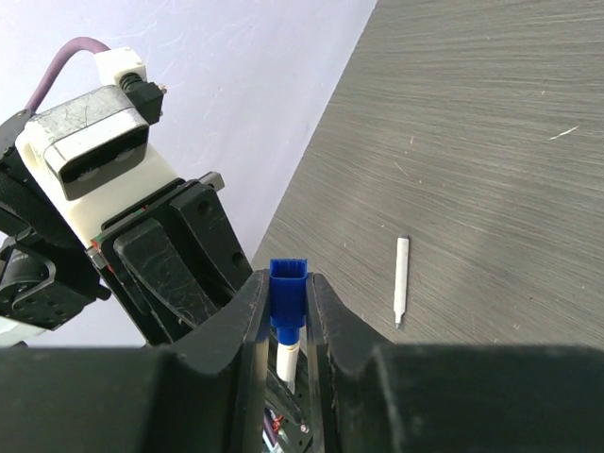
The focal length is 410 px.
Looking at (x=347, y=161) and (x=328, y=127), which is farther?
(x=328, y=127)

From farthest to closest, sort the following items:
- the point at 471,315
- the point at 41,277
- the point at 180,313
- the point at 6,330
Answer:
1. the point at 471,315
2. the point at 6,330
3. the point at 41,277
4. the point at 180,313

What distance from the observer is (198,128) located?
69.8 cm

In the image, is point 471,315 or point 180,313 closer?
point 180,313

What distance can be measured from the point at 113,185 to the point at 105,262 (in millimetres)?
38

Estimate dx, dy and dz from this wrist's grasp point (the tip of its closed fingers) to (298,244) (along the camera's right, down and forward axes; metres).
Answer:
(0.000, 0.010, 0.516)

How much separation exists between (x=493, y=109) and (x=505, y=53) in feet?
0.227

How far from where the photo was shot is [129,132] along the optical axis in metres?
0.171

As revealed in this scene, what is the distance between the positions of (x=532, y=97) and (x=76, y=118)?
42.3 cm

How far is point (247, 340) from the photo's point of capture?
8.4 centimetres

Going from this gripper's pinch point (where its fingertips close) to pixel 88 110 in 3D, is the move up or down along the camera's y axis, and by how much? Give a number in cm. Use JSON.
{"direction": "up", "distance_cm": 6.8}

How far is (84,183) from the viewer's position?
0.591 feet

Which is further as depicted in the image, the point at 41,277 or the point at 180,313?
the point at 41,277

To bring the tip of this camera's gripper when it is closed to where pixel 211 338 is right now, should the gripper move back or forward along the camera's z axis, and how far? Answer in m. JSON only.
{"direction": "back", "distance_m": 0.066}

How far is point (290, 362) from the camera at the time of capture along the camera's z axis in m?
0.182

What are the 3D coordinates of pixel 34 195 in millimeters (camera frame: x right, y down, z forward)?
(-155, -18, 232)

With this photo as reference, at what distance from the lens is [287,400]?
196 millimetres

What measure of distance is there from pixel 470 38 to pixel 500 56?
6.3 cm

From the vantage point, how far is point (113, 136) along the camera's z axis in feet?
0.547

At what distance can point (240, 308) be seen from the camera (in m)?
0.104

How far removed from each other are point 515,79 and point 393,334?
30.8cm

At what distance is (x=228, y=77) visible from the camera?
69.1 centimetres

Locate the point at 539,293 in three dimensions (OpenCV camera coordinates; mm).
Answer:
(206, 59, 354)

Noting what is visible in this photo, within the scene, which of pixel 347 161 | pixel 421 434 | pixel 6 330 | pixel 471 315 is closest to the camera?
pixel 421 434

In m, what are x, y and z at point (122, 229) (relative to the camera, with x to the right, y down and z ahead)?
(-0.084, 0.002, 0.188)

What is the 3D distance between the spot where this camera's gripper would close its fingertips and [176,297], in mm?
70

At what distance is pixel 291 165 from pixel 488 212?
45.2 cm
